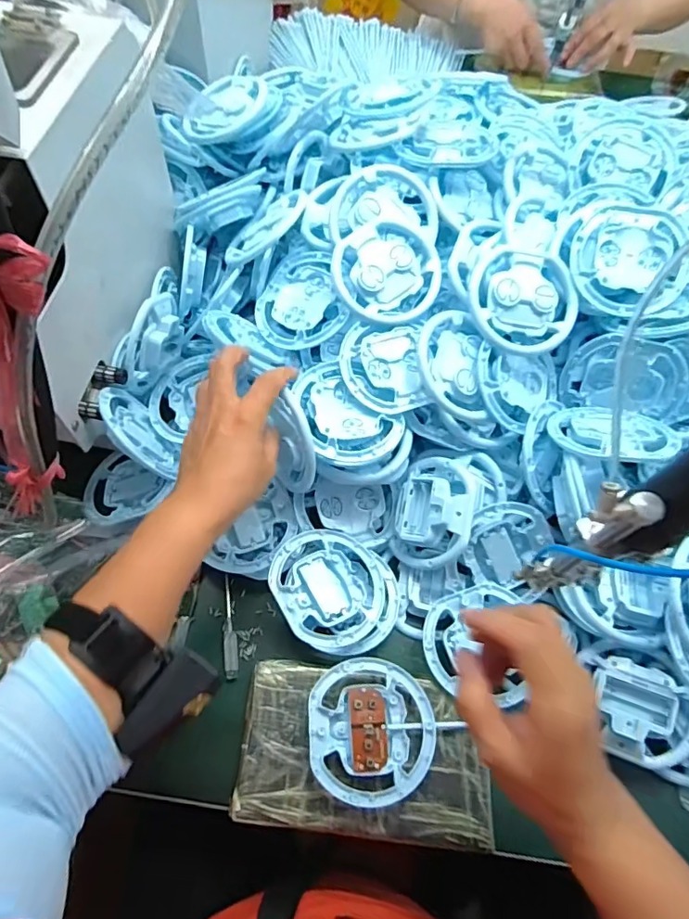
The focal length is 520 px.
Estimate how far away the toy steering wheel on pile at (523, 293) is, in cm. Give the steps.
Edges: (521, 248), (521, 355)
Physical size ≈ 10.1 cm
Size in pixels = 355 − 248 = 107 px
Depth = focal length × physical size / size in pixels = 520 × 10.1 / 107 = 49.1 cm
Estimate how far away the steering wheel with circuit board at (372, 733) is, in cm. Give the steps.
Edges: (372, 658), (372, 809)
Physical size ≈ 12.3 cm
Size in pixels = 809 − 658 = 151 px
Depth = focal length × physical size / size in pixels = 520 × 12.3 / 151 = 42.4 cm
